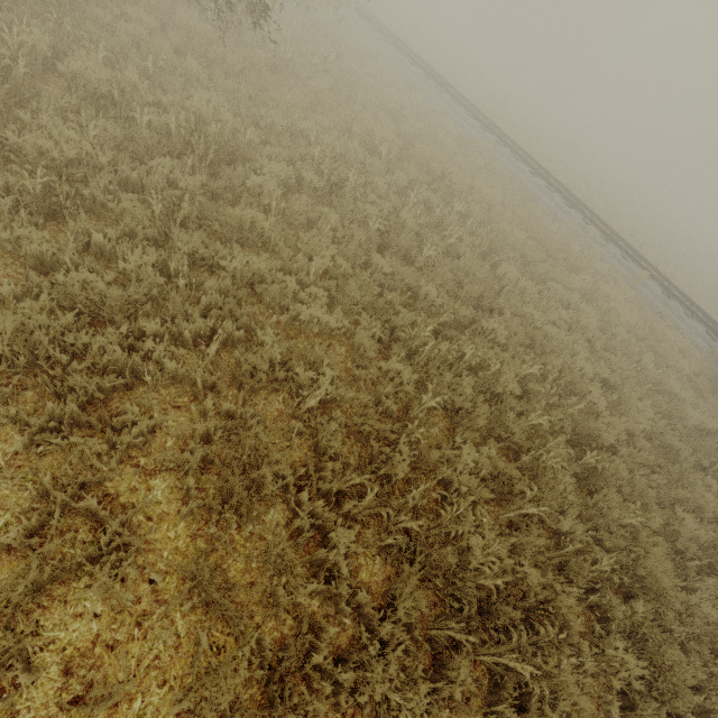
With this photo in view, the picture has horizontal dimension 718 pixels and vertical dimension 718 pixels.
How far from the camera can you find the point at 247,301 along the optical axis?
16.4 feet

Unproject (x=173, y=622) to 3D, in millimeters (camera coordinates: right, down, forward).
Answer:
(-1430, 2027, 2766)

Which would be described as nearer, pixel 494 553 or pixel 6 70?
pixel 494 553

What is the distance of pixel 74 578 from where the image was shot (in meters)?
2.59

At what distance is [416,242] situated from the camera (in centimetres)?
759

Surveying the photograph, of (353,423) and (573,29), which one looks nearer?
(353,423)

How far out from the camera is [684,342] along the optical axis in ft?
41.4

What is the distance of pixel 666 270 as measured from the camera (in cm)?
1861

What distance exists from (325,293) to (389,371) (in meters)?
1.51

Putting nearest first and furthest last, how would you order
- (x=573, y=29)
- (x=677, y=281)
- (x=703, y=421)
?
(x=703, y=421) < (x=677, y=281) < (x=573, y=29)

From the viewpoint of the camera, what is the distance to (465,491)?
4406 mm

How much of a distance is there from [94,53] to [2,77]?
1.75 m

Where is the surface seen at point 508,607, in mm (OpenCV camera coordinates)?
(1561, 2590, 3742)

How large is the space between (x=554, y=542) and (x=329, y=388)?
3918 millimetres

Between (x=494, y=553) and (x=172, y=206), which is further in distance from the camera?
(x=172, y=206)

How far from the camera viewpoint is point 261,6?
779 cm

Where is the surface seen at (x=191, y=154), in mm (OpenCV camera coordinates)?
(-2778, -3391, 5945)

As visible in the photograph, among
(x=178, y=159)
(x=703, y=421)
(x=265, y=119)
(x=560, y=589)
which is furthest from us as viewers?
(x=703, y=421)

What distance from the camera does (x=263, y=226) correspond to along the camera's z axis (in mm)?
5383

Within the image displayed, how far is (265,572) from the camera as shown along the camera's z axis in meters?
2.92
